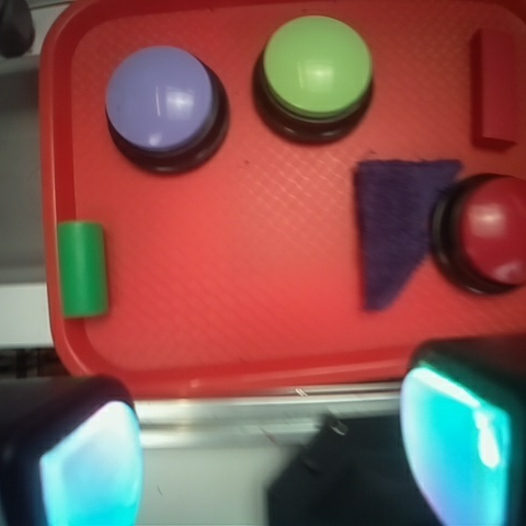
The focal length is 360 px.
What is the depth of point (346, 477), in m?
0.225
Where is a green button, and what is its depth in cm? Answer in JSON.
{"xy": [315, 73], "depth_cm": 22.9}
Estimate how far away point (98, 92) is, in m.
0.260
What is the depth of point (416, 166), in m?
0.251
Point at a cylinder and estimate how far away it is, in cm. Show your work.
Location: (82, 269)
Opposite edges: (80, 222), (85, 317)
Apparent span = sqrt((85 - 80)**2 + (317 - 222)**2) = 95 px
Real span ~ 6.1 cm
Depth = focal length * real span / apparent span = 360 * 6.1 / 95 = 23.1 cm
